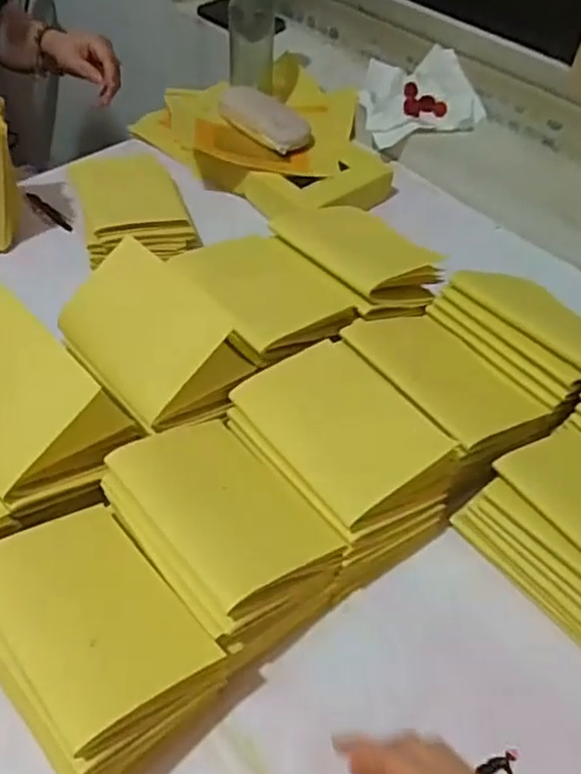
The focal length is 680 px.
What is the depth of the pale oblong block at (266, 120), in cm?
93.8
